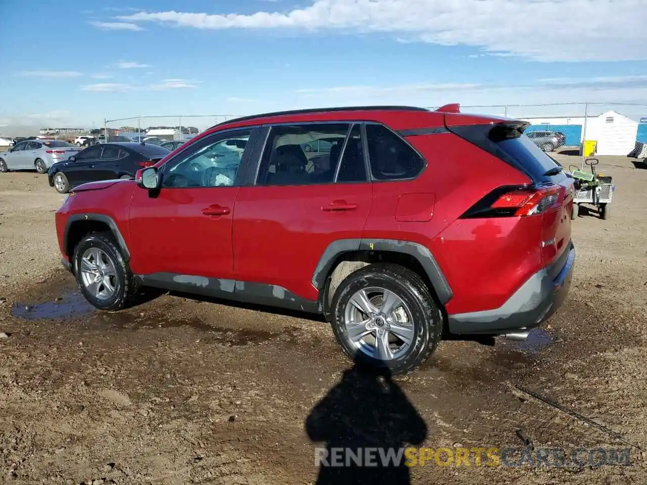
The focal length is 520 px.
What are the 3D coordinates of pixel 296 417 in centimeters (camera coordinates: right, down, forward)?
(-16, 108, 324)

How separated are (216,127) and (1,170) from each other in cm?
2249

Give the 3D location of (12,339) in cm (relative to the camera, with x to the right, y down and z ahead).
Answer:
(-267, 84, 451)

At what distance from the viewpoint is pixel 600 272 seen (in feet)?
21.2

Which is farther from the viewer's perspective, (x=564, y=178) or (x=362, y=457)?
(x=564, y=178)

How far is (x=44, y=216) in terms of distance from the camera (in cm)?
1109

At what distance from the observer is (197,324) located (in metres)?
4.92

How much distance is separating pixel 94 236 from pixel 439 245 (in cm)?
345

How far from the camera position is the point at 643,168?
23.1m

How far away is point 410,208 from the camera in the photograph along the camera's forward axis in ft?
11.3

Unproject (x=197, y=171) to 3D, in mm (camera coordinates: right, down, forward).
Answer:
(-1092, -619, 4543)

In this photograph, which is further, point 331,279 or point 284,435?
point 331,279

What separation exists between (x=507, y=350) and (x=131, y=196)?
355 centimetres

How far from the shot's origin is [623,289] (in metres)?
5.74

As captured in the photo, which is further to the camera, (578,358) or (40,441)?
(578,358)

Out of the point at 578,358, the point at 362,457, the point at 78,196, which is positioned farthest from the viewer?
the point at 78,196

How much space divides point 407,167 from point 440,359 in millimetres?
1547

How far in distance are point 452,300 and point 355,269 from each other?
84 cm

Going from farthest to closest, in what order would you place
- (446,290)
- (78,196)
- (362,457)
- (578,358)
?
1. (78,196)
2. (578,358)
3. (446,290)
4. (362,457)

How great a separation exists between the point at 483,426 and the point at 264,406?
1362 millimetres

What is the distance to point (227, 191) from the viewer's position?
13.9 ft

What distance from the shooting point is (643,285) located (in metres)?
5.88

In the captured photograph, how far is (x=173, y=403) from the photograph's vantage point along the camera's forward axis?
3408 mm
